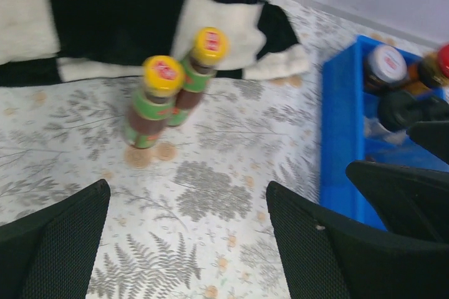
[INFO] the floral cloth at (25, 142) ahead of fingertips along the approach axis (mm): 153
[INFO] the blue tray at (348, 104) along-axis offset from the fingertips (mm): 259
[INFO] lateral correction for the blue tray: right
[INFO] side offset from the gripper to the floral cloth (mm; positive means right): -219
